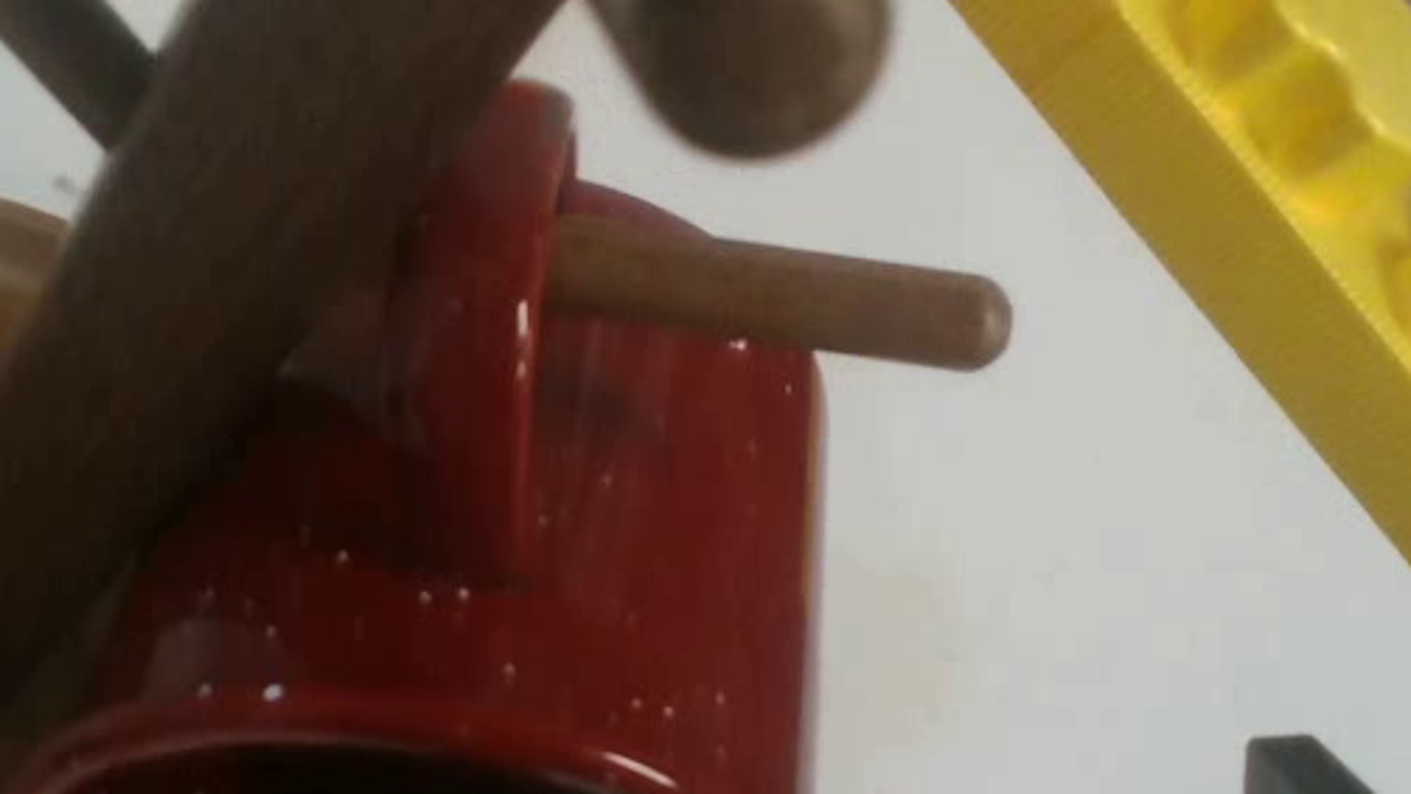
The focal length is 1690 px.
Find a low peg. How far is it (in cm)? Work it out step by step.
Pixel: (786, 307)
Edges: (557, 257), (1011, 331)
Size in pixels = sqrt((1011 - 557)^2 + (331 - 257)^2) = 460 px
Real size ≈ 4.2 cm
Distance from the camera = focal length * real size / size in pixels = 1690 * 4.2 / 460 = 15.4 cm
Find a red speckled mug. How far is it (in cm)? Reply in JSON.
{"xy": [590, 584], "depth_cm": 17.3}
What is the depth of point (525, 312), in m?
0.152
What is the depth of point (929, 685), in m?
0.360
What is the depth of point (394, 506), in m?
0.167
